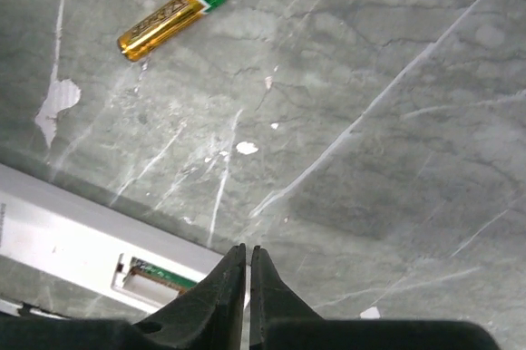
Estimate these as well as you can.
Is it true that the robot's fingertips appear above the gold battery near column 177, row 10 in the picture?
No.

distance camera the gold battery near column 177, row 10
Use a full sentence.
From the lens, the gold battery near column 177, row 10 is about 13.6 cm away.

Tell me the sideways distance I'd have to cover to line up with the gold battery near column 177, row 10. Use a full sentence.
The left/right displacement of the gold battery near column 177, row 10 relative to the tool tip is 2.4 cm to the left.

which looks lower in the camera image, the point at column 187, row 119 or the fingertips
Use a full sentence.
In the camera image, the fingertips appear lower than the point at column 187, row 119.

